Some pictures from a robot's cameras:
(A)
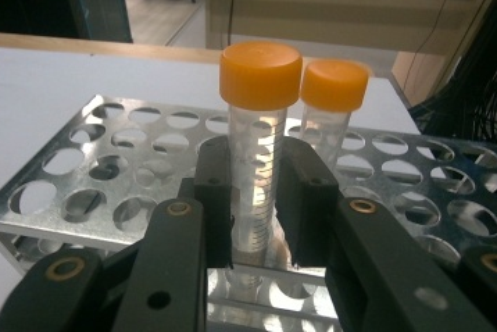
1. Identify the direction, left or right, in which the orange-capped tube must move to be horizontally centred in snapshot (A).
Left
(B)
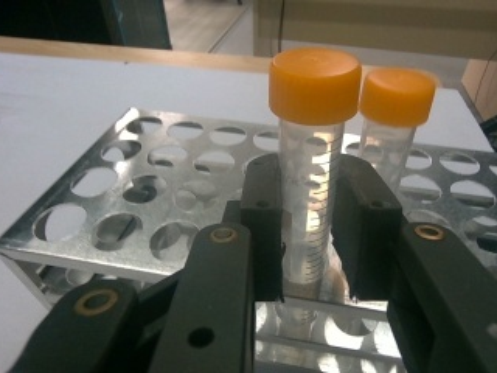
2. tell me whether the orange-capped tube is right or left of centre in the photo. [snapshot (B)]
Right
